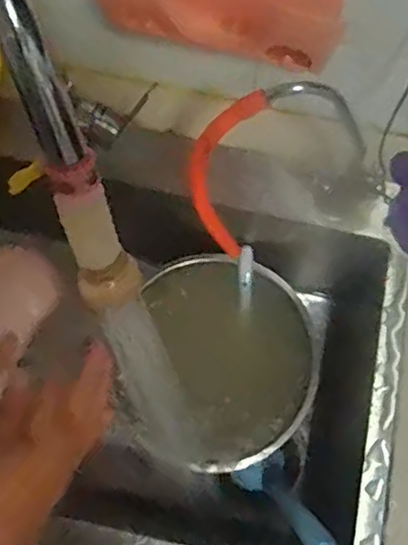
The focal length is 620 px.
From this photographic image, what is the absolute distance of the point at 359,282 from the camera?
0.74m

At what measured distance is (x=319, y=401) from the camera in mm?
758

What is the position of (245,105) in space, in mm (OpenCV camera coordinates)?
(32, -128, 464)

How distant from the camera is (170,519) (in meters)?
0.74

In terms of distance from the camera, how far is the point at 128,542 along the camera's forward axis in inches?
21.57

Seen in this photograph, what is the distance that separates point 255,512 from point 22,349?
0.37 m

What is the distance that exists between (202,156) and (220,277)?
0.795ft

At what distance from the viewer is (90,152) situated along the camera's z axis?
0.35 m

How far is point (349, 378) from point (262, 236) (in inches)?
7.45

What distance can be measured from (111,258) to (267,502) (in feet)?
1.43

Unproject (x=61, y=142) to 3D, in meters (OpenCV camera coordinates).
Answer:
(-0.077, -0.071, 0.338)

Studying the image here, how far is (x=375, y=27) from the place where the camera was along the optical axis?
1.717ft

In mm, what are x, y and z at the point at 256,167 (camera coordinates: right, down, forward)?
(56, -114, 659)

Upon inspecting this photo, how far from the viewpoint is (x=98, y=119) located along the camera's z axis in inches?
22.89

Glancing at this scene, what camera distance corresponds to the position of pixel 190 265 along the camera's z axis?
73.0cm

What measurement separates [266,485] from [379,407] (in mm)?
187

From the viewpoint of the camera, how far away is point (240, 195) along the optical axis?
0.65 m

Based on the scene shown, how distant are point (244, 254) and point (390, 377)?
222mm
